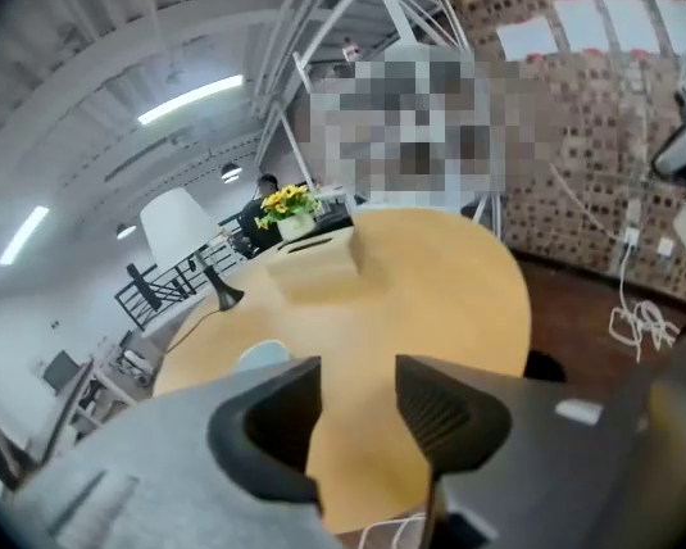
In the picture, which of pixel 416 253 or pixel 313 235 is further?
pixel 313 235

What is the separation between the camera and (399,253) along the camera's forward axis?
0.43 meters

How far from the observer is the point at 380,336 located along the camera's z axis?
266 millimetres

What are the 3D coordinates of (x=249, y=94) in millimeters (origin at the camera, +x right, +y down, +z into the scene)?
(-1552, -2889, 2217)

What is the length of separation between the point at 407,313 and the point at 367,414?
153mm

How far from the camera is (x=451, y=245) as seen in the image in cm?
38.3

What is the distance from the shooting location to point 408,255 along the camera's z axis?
41.2 centimetres

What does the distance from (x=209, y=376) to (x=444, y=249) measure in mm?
538

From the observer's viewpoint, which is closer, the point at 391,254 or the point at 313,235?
the point at 391,254

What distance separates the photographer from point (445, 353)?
0.674ft

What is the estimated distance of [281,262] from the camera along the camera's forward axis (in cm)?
45.8

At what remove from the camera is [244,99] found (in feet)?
7.54

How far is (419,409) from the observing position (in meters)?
0.08

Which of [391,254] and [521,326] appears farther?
[391,254]

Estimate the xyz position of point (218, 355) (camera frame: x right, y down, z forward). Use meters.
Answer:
(-0.258, 0.172, 0.350)

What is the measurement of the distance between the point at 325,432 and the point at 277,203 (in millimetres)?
572

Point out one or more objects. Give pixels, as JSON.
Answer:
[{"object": "cup", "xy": [262, 354]}]

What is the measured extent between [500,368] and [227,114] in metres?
4.38
